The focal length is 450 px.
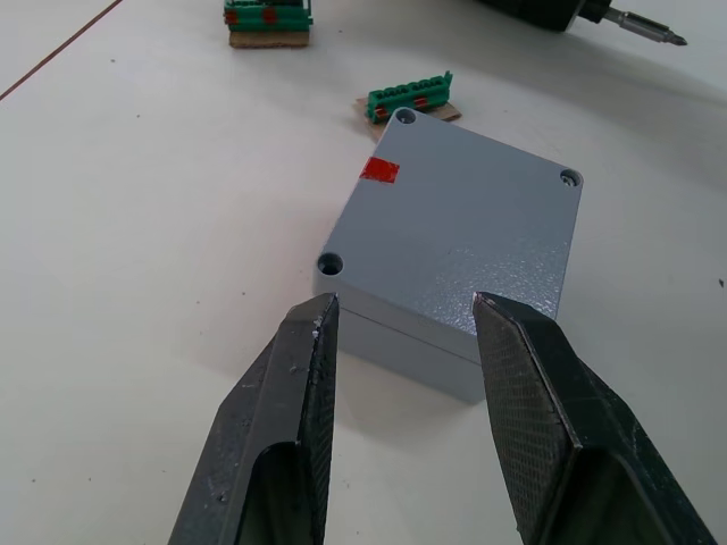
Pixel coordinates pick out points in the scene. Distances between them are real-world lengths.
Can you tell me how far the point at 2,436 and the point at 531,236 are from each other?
17.5 centimetres

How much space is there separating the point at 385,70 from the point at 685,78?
0.18 meters

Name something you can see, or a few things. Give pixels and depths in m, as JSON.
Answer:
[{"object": "lid", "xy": [459, 226], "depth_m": 0.138}]

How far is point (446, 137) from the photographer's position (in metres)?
0.16

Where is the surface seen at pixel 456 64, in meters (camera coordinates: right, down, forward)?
(0.051, -0.115, 0.246)

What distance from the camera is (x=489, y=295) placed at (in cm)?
9.6

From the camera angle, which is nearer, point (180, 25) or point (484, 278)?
point (484, 278)

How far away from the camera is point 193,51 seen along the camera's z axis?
0.753 ft

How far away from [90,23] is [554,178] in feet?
0.80

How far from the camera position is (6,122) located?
7.65 inches

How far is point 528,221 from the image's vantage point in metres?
0.14

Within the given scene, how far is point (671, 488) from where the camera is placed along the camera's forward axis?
0.177ft

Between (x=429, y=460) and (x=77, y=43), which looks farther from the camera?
(x=77, y=43)

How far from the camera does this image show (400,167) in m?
0.15

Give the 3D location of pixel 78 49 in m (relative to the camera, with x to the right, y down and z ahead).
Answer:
(-0.143, -0.111, 0.220)

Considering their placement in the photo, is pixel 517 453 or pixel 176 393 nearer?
pixel 517 453

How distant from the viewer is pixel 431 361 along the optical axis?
0.14m

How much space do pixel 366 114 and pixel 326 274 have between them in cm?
11.5
